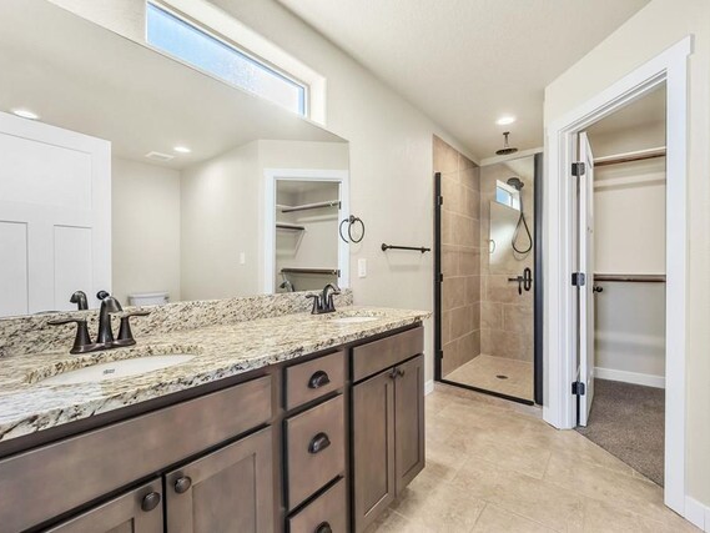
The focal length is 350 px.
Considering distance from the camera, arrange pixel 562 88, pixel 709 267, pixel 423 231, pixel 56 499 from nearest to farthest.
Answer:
pixel 56 499 < pixel 709 267 < pixel 562 88 < pixel 423 231

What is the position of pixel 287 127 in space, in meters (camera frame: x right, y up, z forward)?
(-0.36, 0.75, 1.90)

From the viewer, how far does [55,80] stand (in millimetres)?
1157

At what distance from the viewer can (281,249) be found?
6.21 feet

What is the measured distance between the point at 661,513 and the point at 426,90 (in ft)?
9.58

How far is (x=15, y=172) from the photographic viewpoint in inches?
42.0

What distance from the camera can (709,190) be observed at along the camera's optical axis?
4.65 feet

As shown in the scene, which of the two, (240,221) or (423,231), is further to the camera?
(423,231)

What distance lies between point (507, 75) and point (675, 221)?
1.57m

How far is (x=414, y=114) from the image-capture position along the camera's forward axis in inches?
119

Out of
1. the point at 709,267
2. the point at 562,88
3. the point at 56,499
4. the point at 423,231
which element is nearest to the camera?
the point at 56,499

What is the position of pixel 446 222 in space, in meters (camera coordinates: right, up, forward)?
(0.91, 0.44, 3.43)

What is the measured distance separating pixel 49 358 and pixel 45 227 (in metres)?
0.42

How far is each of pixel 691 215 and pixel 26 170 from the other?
8.24 feet

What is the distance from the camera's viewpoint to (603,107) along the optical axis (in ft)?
6.68

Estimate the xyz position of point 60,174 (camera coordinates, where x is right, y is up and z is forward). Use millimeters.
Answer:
(-963, 303, 1160)

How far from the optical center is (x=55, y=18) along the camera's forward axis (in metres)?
1.16

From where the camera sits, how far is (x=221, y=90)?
1610mm

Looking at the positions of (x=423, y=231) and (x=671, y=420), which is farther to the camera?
(x=423, y=231)

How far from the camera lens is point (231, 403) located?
92cm

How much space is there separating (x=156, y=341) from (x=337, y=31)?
1.94 metres

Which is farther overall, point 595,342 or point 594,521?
point 595,342

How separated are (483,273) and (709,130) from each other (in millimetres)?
2839
